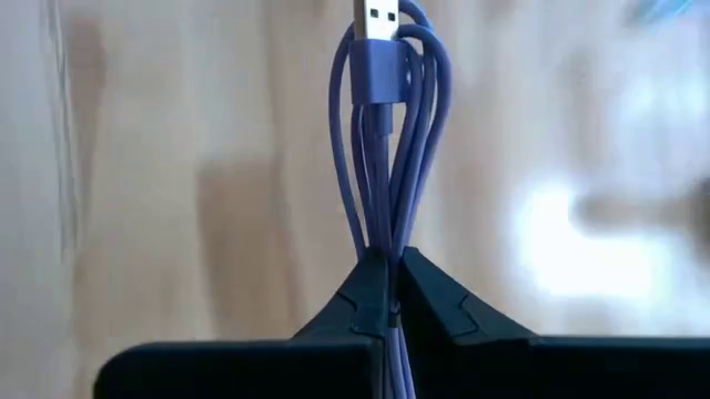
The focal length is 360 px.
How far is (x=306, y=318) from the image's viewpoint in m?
0.195

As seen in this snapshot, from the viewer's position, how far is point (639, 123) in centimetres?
32.9

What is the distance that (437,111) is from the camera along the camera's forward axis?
93 mm

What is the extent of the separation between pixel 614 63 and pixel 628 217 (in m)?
0.138

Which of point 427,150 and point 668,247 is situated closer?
point 427,150

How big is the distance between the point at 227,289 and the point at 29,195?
9.1 centimetres

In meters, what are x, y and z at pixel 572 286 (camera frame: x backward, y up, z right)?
(-0.286, -0.070, 0.169)

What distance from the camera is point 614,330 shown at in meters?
0.307

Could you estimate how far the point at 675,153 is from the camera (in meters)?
0.352

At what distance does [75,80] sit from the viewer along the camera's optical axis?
0.155m

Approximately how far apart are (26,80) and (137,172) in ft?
0.178

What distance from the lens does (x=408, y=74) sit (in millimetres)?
94

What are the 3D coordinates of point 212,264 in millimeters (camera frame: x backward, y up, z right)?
(-176, -32, -74)

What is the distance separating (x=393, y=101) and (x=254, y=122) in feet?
0.377

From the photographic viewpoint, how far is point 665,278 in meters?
0.340

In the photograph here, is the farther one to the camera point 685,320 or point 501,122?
point 685,320

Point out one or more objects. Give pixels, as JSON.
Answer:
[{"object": "purple cable", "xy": [381, 135]}]

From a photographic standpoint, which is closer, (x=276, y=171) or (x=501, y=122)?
(x=276, y=171)
